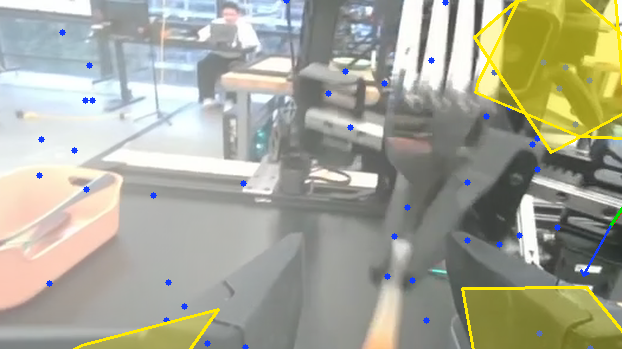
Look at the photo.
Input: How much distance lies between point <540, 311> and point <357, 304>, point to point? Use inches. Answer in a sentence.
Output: I'd say 15.5 inches.
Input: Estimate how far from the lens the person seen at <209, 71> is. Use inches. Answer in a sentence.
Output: Its depth is about 147.5 inches.
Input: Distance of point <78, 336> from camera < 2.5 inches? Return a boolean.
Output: True
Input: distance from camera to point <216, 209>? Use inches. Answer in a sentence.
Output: The camera is 24.6 inches from point <216, 209>.
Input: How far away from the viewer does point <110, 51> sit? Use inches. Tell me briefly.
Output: 169.7 inches from the camera.
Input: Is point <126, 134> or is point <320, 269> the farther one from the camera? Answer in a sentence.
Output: Point <126, 134> is farther.
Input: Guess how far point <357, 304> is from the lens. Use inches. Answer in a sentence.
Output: That's 17.1 inches.
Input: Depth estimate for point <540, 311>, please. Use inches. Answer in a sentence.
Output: Point <540, 311> sits about 2.4 inches away.
